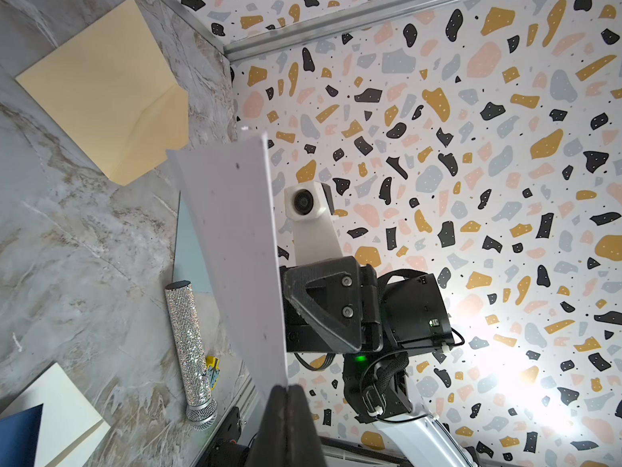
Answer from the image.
Prompt: If I'm looking through this camera, how far away is the surface at x=346, y=81? Use a full sentence.
Response: The estimated depth of the surface at x=346, y=81 from the camera is 631mm.

Prompt: Need to know the nearer one: the surface at x=25, y=373 or the surface at x=480, y=61. Use a full sentence.
Response: Between the surface at x=480, y=61 and the surface at x=25, y=373, the nearer to the camera turns out to be the surface at x=25, y=373.

Prompt: What is the depth value of the surface at x=84, y=216? Use a full sentence.
Response: The surface at x=84, y=216 appears at a camera distance of 278mm.

Prompt: In this picture, how far from the camera is the surface at x=152, y=374? Use a full sentence.
Response: Seen from the camera, the surface at x=152, y=374 lies at a depth of 356mm.

Prompt: Quick one: depth of the surface at x=486, y=354? Use a full sentence.
Response: From the viewpoint of this photo, the surface at x=486, y=354 is 687mm away.

